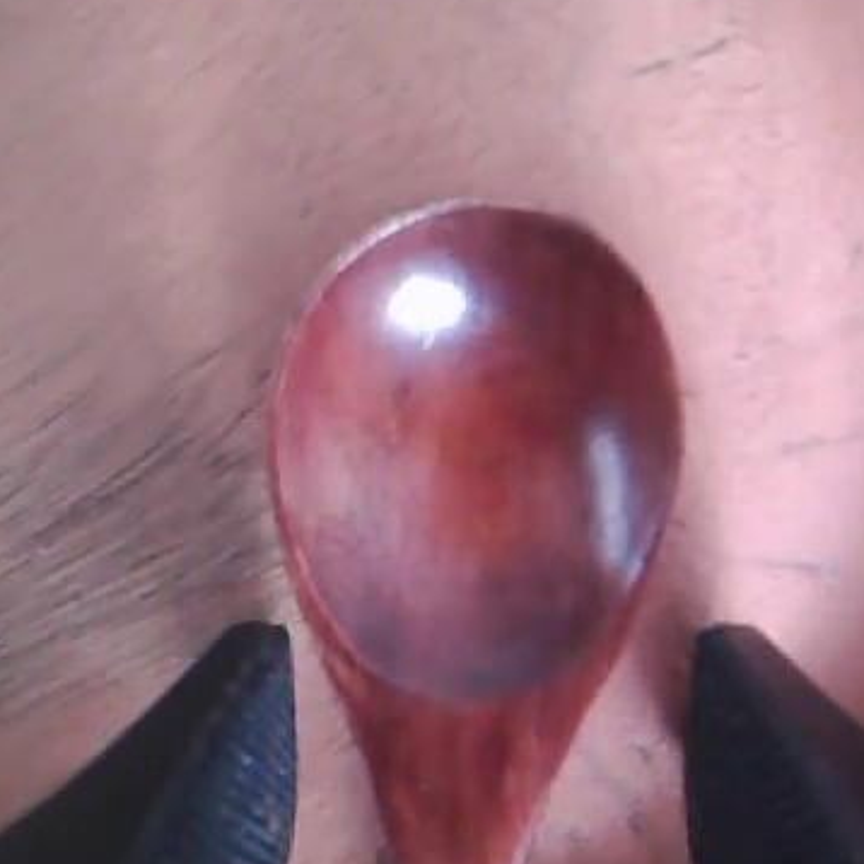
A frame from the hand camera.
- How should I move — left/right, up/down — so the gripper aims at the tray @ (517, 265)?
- I can't see the tray here.
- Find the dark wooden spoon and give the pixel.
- (474, 454)
